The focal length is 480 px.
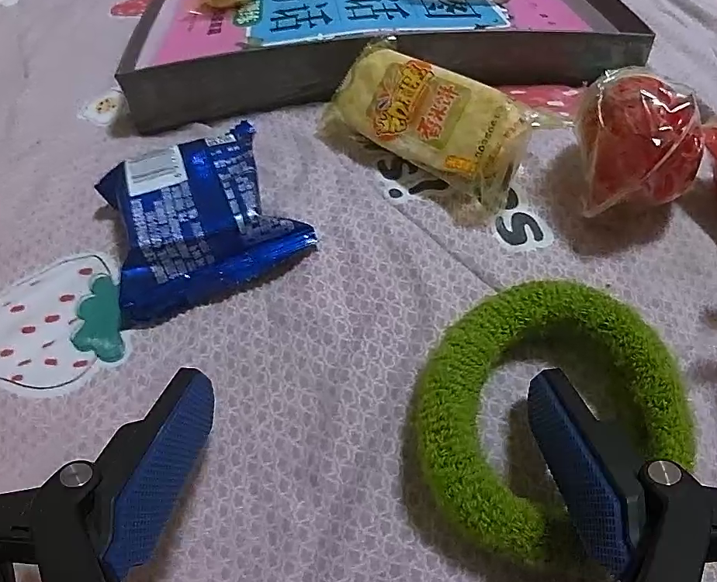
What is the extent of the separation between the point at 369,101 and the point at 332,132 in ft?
0.101

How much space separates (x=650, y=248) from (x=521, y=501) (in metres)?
0.111

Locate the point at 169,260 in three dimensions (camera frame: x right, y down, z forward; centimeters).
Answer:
(-6.1, -0.9, 14.8)

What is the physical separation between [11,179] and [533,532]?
0.265m

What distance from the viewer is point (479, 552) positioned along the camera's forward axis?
103 millimetres

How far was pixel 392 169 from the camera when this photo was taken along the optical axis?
19.2 centimetres

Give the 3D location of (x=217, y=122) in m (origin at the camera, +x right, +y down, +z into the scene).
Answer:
(-0.071, -0.083, 0.222)

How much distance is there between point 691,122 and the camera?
0.423 feet

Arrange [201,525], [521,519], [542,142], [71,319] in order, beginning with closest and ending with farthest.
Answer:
[521,519], [201,525], [71,319], [542,142]

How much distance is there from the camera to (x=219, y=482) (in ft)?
0.392

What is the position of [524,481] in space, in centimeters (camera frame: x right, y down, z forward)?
(4.2, 5.0, 11.2)

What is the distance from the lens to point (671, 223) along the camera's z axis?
0.158 metres

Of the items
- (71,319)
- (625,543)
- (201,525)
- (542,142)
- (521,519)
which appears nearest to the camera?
(625,543)

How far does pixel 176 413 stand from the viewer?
0.099 meters

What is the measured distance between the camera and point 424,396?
117 millimetres

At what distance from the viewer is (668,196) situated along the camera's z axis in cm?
14.3

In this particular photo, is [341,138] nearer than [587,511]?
No

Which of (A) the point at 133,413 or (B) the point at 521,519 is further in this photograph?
(A) the point at 133,413

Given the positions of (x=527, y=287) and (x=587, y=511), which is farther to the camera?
(x=527, y=287)

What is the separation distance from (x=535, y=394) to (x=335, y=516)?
0.059 m

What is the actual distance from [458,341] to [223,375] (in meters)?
0.070

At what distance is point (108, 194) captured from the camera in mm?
170

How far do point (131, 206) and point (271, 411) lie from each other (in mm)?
85
